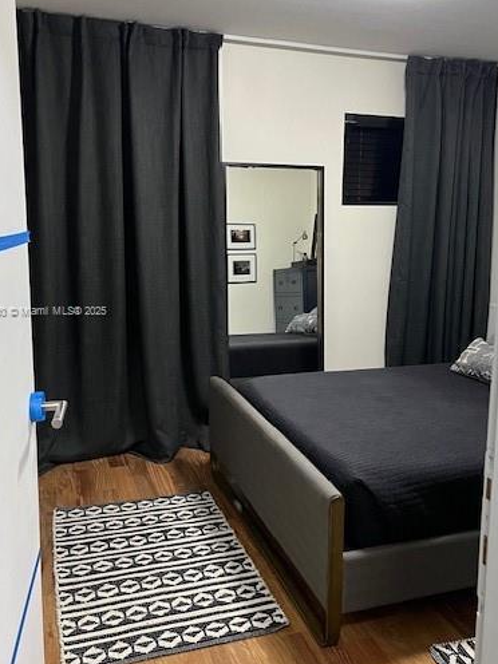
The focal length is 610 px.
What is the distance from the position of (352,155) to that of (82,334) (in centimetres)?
208

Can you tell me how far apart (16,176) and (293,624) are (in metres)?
1.80

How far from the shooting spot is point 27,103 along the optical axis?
10.8 feet

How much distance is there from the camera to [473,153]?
409cm

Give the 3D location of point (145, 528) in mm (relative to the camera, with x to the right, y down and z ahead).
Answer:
(-490, 929, 2939)

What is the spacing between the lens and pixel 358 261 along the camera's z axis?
13.6 ft

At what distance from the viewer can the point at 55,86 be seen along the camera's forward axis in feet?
10.9

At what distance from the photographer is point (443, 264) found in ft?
13.6

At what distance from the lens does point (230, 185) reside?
379 cm

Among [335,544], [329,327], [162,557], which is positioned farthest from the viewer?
[329,327]

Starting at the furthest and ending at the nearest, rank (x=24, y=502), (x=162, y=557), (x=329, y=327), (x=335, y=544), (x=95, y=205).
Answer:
(x=329, y=327)
(x=95, y=205)
(x=162, y=557)
(x=335, y=544)
(x=24, y=502)

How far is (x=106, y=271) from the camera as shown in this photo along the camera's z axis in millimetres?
3567

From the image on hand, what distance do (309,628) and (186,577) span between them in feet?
1.89

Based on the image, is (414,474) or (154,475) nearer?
(414,474)

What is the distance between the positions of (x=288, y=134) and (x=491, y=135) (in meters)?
1.47

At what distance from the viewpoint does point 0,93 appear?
1126 mm

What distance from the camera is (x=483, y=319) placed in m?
4.36

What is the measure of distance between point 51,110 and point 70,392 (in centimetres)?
160

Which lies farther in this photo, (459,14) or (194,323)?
(194,323)

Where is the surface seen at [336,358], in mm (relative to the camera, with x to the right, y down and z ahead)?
(612, 180, 4213)

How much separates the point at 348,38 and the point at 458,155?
113 cm

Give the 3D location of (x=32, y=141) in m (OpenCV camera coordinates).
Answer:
(-1.18, -1.04, 3.33)

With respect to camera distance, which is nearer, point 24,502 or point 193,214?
point 24,502
